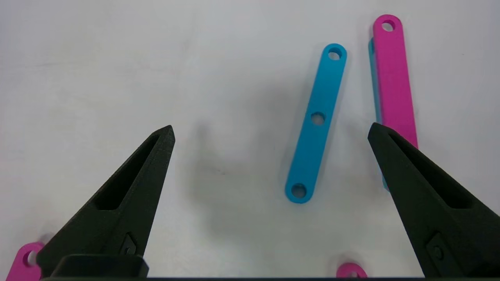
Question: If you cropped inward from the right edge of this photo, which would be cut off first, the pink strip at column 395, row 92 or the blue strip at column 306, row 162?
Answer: The pink strip

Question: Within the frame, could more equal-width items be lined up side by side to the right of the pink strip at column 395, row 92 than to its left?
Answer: No

